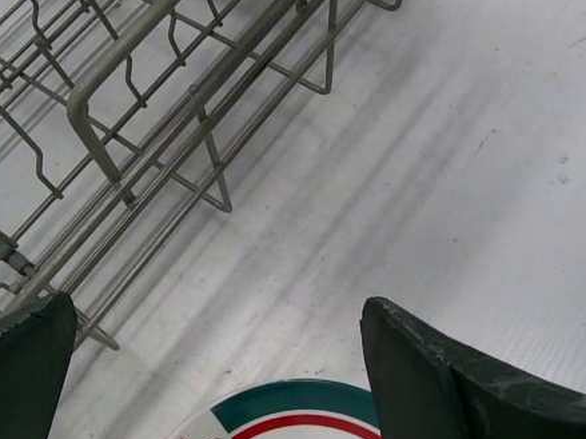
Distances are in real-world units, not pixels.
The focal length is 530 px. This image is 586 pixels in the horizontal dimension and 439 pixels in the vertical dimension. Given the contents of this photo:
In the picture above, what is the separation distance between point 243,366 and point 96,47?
0.293 metres

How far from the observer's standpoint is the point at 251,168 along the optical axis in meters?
0.386

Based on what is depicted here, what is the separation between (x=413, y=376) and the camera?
0.353 feet

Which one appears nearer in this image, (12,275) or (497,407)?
(497,407)

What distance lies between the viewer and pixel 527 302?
0.338 metres

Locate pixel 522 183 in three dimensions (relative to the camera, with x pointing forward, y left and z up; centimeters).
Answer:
(37.3, -15.4, 2.4)

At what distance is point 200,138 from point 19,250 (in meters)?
0.204

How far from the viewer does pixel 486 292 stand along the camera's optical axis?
342 mm

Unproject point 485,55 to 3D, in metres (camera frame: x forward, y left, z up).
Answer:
(0.419, -0.144, 0.124)

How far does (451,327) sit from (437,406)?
0.825 ft

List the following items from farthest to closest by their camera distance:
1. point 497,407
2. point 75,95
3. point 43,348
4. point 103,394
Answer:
1. point 103,394
2. point 75,95
3. point 43,348
4. point 497,407

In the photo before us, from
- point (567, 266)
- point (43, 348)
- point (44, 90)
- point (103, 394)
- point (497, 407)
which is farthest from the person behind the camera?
point (44, 90)

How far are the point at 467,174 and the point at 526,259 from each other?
0.227ft

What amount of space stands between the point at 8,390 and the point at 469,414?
0.292ft

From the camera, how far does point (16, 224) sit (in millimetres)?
369

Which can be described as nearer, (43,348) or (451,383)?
(451,383)

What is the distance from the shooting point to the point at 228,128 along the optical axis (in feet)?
1.295

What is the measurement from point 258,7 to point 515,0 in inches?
7.98

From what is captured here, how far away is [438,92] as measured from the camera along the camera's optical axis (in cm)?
40.7

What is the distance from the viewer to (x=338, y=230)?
36.3 cm

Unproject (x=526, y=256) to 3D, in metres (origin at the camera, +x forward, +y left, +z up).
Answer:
(0.351, -0.148, -0.024)

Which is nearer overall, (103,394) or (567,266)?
(103,394)

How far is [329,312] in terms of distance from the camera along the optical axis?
0.339 m
